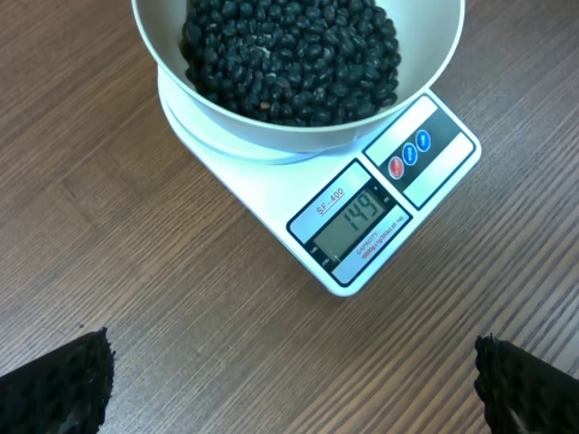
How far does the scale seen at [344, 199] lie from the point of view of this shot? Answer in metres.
0.256
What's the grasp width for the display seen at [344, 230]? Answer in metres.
0.020
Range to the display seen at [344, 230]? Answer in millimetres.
253
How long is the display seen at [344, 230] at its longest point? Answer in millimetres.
50
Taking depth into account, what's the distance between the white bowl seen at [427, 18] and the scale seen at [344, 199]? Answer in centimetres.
11.8
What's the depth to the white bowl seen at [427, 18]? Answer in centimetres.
22.7
